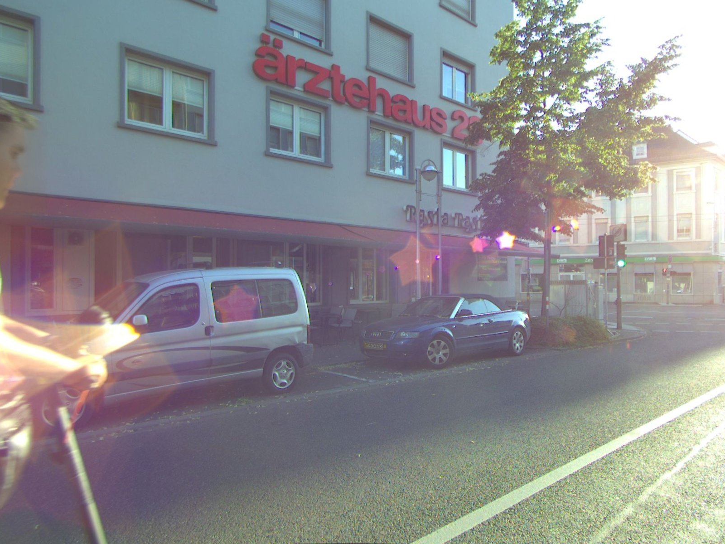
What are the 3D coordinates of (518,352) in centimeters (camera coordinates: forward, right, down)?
(999, 345, 171)

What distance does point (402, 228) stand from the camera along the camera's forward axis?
1425cm

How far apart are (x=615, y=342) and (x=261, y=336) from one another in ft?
31.5

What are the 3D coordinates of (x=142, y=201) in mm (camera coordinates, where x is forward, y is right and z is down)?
(9232, -4609, -1409)

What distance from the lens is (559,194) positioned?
1314cm

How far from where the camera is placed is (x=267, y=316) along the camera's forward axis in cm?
620

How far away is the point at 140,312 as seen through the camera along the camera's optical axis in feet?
16.5

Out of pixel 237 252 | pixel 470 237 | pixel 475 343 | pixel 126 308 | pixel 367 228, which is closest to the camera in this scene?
pixel 126 308

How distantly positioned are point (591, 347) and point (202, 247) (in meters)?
12.1

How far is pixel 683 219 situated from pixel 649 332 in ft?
95.9

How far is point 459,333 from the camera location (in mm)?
8774

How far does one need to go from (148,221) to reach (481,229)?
9763 mm

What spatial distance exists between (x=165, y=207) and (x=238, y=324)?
189 inches

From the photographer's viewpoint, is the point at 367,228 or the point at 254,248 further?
the point at 367,228

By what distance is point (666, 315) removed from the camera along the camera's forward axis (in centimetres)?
2038

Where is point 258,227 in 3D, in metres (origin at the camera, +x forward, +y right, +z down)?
(9.15, -2.15, -0.88)

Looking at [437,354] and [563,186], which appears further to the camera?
[563,186]

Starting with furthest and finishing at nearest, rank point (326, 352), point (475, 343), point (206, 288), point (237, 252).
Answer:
point (237, 252), point (326, 352), point (475, 343), point (206, 288)

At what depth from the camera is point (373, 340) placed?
8.43 meters

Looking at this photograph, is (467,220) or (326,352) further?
(467,220)

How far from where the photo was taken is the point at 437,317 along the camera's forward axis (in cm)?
859

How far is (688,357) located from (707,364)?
1.13 meters

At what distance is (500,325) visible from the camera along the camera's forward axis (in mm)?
9768
